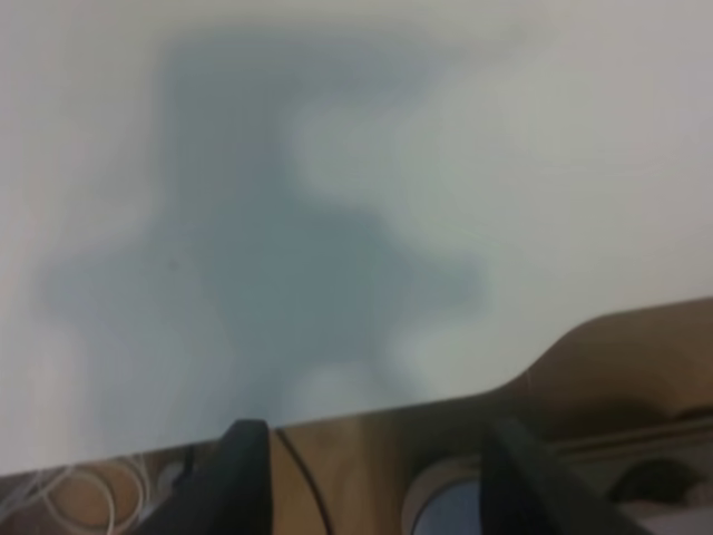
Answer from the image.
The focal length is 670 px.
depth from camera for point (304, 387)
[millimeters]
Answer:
288 mm.
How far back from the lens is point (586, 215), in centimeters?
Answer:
28.9 cm.
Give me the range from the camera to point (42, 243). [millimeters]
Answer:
287 mm.
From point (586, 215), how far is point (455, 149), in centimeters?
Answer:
6.2 cm.
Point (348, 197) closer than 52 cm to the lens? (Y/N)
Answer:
Y.
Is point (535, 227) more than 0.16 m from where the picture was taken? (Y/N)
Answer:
Y.
